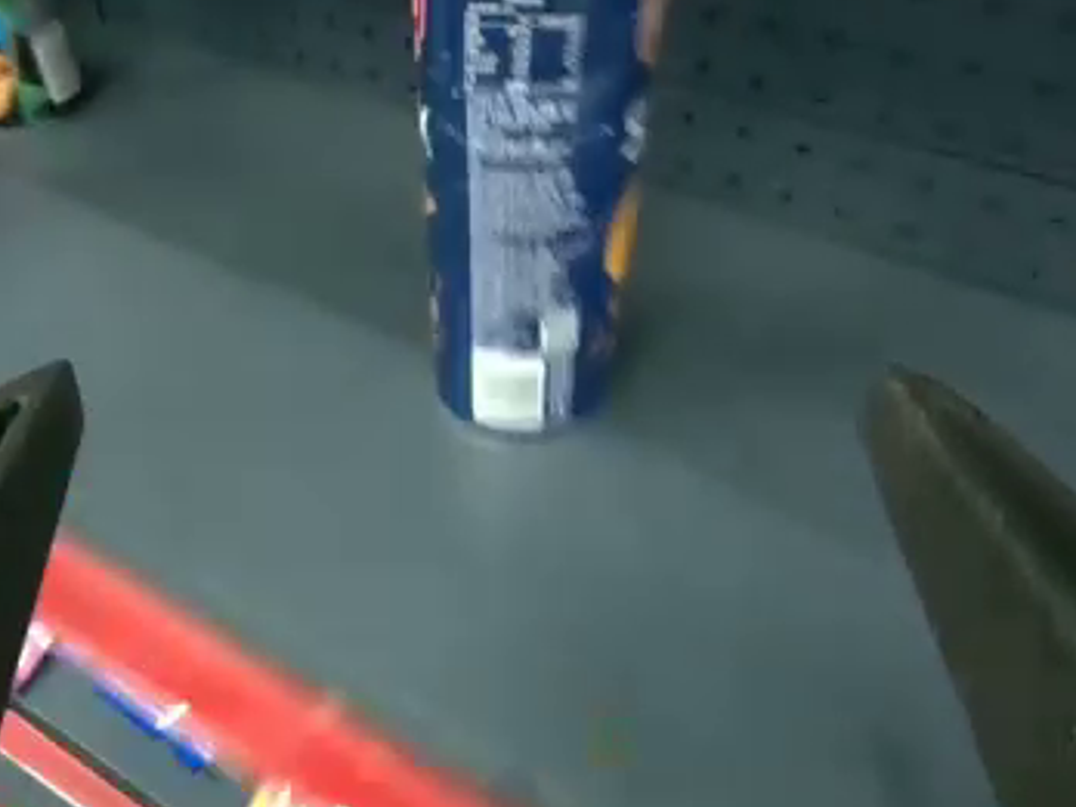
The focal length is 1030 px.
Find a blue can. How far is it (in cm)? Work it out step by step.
Pixel: (542, 140)
Edges: (425, 156), (644, 156)
Apparent size = 644 − 425 = 219 px
Real size ≈ 5.9 cm
Depth = focal length × real size / apparent size = 1030 × 5.9 / 219 = 27.7 cm
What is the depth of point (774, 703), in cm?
30.3
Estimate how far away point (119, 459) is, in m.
0.375
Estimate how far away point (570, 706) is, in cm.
30.4
